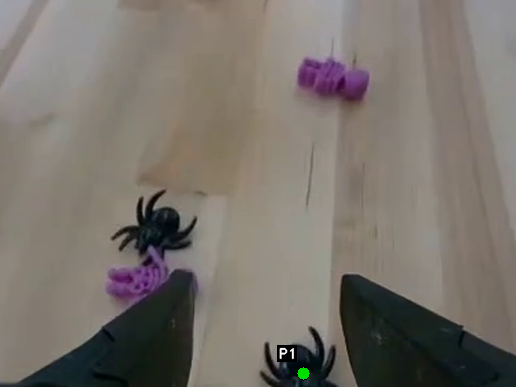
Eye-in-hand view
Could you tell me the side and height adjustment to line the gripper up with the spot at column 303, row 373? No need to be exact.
Adjust 1 inch right and 2 inches down.

